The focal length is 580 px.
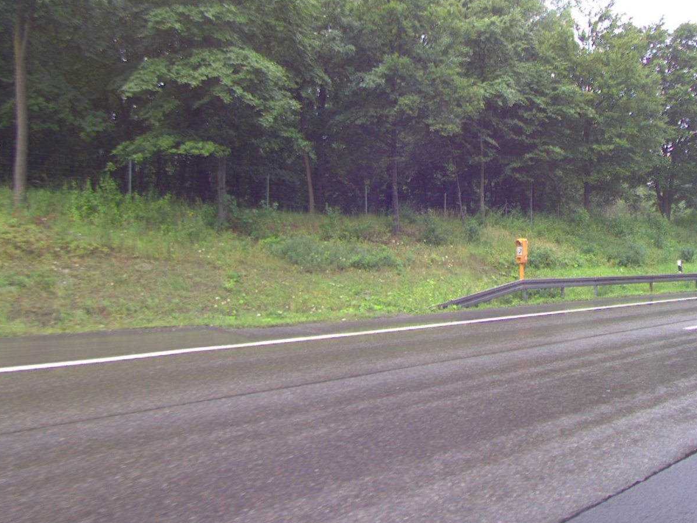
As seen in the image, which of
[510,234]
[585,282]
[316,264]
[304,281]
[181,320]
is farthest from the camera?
[510,234]

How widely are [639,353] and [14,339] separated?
10558 mm

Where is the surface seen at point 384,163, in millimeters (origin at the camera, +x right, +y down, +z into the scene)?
(1631, -4138, 25454)

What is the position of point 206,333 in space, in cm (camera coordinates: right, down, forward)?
(-315, 155, 1325)

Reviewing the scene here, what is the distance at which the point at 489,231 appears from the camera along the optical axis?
24.5m

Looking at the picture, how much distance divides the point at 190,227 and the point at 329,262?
4.08 metres

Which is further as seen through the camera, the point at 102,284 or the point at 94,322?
the point at 102,284

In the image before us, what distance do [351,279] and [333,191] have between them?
728 inches

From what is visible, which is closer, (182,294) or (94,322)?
(94,322)

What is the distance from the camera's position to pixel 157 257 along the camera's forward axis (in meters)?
14.6

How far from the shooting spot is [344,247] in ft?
61.9

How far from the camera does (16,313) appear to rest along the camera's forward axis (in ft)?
37.4

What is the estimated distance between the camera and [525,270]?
2030 centimetres

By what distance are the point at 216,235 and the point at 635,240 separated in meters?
22.2

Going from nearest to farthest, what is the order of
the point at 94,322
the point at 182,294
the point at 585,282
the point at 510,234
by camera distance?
the point at 94,322 < the point at 182,294 < the point at 585,282 < the point at 510,234

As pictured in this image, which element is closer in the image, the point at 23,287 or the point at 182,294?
the point at 23,287

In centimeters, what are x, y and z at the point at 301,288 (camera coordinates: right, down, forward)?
(-119, 68, 1526)

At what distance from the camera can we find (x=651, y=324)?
470 inches

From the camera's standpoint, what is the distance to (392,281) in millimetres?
17510

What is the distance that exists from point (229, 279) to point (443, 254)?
9.17 metres

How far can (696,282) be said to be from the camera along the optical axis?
83.5ft

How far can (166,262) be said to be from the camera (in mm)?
14535

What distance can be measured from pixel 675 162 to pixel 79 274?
120 feet
